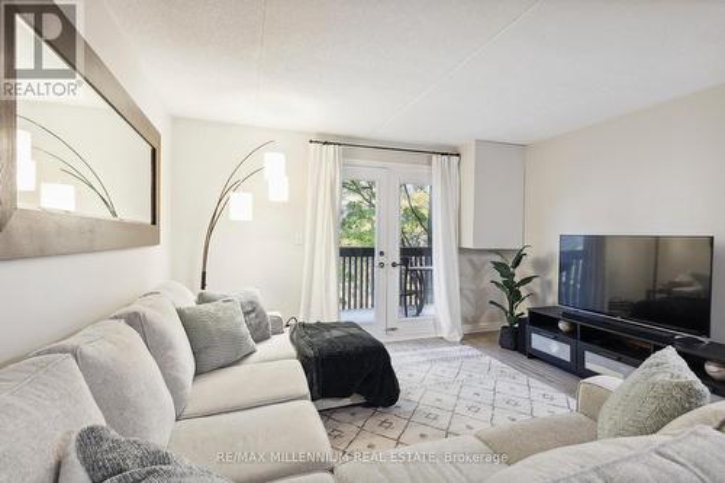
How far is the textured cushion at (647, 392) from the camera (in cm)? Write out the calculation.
Endpoints: (597, 436), (700, 379)
Actual span ~ 35.9 cm
Span in the image = sqrt((700 - 597)**2 + (436 - 379)**2) = 118 px
Focal length ~ 340 px
Distance = focal length * actual span / span in the image = 340 * 35.9 / 118 = 103.4 cm
